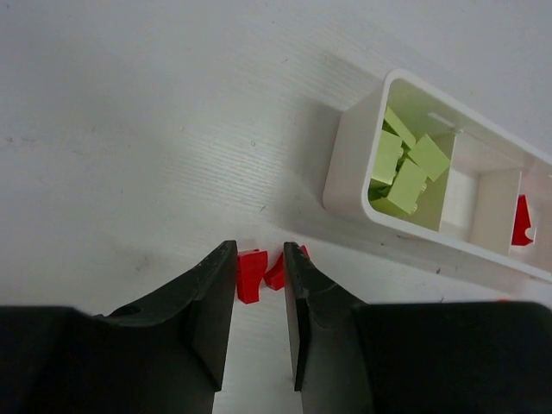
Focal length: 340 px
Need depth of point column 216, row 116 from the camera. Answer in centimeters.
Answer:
In camera coordinates, point column 216, row 116 has a depth of 22 cm.
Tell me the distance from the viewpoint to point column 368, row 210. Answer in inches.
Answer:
Seen from the camera, point column 368, row 210 lies at a depth of 8 in.
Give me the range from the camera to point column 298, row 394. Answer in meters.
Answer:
The distance between the lens and point column 298, row 394 is 0.24 m.
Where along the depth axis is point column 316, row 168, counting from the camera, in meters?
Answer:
Point column 316, row 168 is at a depth of 0.25 m.
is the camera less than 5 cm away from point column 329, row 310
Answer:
No.
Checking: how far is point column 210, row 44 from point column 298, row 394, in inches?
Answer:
Point column 210, row 44 and point column 298, row 394 are 10 in apart.
